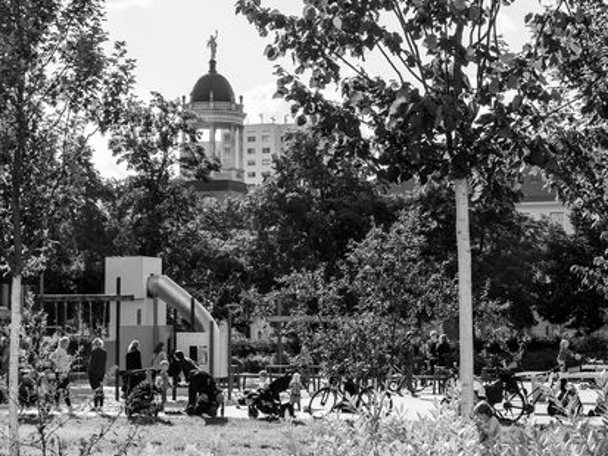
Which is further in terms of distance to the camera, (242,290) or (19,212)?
(242,290)

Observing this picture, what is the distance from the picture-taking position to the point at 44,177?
51.0 ft

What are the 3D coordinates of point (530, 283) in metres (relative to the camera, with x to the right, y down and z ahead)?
(11.70, 2.84, 63.11)

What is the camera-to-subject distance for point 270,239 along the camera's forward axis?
201 feet

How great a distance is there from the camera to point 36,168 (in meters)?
15.5

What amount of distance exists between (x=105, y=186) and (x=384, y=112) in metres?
53.8

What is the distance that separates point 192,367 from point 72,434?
833 cm

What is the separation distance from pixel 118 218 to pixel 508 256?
20.8 m

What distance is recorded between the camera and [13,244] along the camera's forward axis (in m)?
15.5

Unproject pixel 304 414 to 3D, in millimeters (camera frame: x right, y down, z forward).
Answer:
(-5, 4154, 27020)

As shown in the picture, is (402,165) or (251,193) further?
(251,193)

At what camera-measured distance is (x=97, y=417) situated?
69.1ft

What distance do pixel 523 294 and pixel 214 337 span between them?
31.2 meters

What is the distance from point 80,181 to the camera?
15.7 metres

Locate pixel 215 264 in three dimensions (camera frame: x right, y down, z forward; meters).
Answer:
(-4.45, 1.82, 60.59)

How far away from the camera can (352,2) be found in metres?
11.8

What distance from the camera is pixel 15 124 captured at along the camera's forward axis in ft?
49.6

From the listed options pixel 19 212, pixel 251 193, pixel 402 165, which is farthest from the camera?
pixel 251 193

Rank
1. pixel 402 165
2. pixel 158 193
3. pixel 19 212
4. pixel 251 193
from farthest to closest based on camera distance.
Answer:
pixel 251 193 → pixel 158 193 → pixel 19 212 → pixel 402 165

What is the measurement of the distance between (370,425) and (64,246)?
50.6ft

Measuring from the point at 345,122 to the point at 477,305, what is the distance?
26627 millimetres

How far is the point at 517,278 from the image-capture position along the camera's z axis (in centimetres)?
6158

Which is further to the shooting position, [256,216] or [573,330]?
[573,330]
